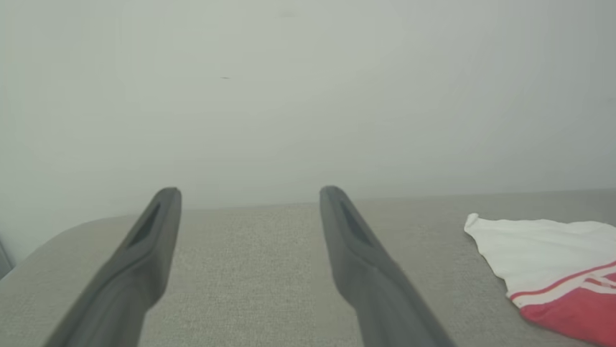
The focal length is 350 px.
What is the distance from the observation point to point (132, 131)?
2.104ft

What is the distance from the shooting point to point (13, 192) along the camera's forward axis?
0.692m

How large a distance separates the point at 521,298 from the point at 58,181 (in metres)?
0.805

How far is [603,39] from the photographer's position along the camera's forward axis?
60.4 cm

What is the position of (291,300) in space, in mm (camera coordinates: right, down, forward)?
(-16, 115, 316)

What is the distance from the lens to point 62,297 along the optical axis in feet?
1.106

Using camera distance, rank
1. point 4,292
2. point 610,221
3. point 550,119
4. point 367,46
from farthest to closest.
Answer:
point 550,119 > point 367,46 > point 610,221 > point 4,292

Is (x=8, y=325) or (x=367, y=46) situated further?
(x=367, y=46)

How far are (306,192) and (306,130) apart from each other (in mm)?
127

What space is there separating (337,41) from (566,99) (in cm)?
40.6

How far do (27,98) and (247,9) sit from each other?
0.460 meters

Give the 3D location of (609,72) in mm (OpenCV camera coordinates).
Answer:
(501, -168, 626)

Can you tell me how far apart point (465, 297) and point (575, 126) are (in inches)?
20.56

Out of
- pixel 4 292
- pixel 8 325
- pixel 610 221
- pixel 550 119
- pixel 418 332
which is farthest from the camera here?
pixel 550 119

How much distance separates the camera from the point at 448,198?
0.488m

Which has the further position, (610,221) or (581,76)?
(581,76)

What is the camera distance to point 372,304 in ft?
0.239

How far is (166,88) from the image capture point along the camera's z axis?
610 millimetres

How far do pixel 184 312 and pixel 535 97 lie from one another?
65.2 centimetres

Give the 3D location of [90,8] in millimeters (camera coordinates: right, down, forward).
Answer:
(-371, -284, 550)

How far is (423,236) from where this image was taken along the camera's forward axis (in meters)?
0.403

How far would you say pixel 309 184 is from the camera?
0.695m
